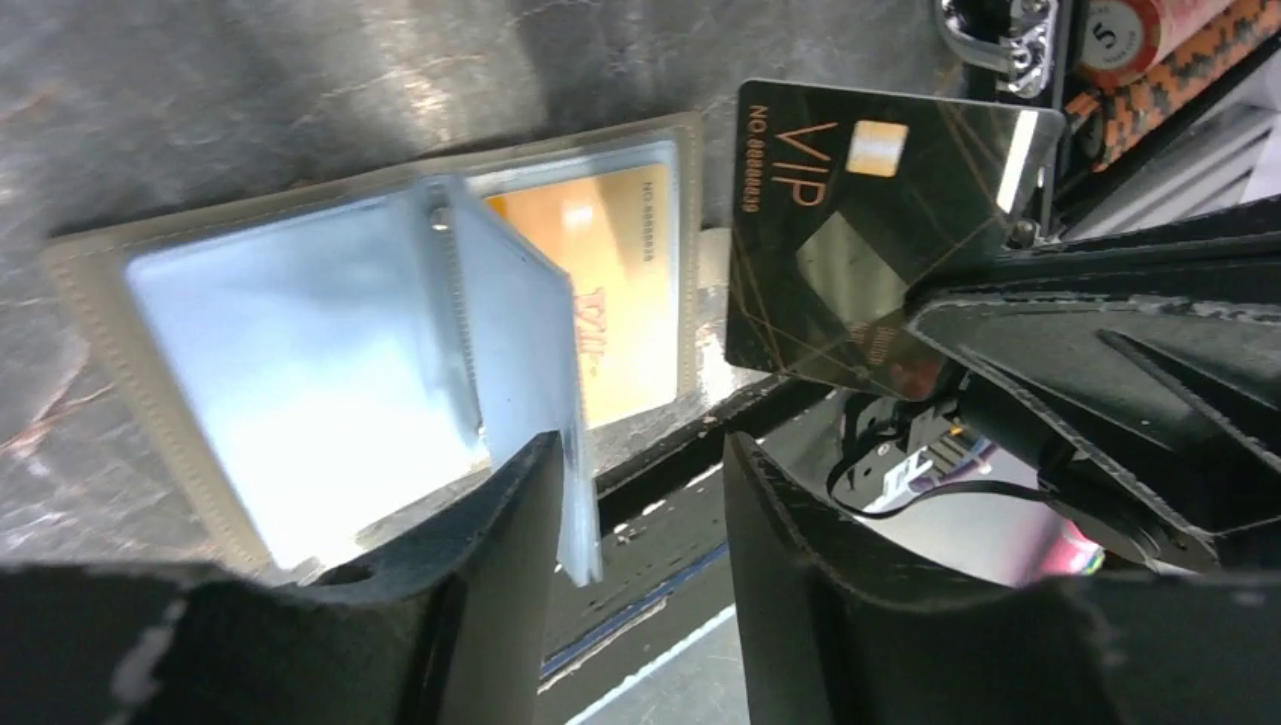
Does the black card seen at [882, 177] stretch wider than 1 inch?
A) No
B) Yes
B
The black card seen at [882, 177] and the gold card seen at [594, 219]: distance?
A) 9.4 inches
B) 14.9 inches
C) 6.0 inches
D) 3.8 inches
D
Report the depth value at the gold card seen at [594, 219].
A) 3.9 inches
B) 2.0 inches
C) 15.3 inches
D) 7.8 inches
D
